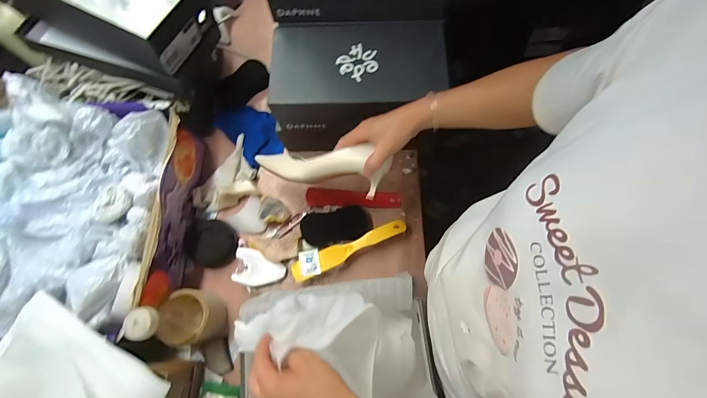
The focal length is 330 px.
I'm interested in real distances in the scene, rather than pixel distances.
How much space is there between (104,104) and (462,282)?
668mm

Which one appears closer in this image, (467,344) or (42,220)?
(467,344)

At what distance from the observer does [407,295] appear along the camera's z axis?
0.533m

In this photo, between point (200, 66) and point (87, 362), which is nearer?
point (87, 362)

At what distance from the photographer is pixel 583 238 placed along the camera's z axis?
0.229 meters

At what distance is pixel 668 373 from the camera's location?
0.562 feet

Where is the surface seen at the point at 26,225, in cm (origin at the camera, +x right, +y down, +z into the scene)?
(-51.1, 4.1, 52.0)

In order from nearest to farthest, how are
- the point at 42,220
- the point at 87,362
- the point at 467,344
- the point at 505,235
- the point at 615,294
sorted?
the point at 615,294 < the point at 505,235 < the point at 467,344 < the point at 87,362 < the point at 42,220

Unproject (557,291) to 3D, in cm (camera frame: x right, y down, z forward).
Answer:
(14.7, 6.7, 24.0)

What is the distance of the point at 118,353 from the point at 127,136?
347mm

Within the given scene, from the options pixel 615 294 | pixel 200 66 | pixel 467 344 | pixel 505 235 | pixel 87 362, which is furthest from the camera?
pixel 200 66

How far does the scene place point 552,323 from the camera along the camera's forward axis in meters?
0.238

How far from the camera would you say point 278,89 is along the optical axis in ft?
1.755

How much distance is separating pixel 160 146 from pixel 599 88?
67.7 centimetres

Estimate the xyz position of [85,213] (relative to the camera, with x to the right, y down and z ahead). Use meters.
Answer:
(-0.451, 0.025, 0.561)

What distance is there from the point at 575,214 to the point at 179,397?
0.627m

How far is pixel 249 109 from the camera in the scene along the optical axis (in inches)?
29.74

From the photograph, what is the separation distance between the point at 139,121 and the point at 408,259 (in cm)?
53.1

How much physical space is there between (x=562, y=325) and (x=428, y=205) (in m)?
1.096

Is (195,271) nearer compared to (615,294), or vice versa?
(615,294)

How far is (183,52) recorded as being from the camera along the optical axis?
58.2 centimetres

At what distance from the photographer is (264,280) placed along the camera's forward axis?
62.2 centimetres

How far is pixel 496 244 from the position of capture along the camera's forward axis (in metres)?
0.302
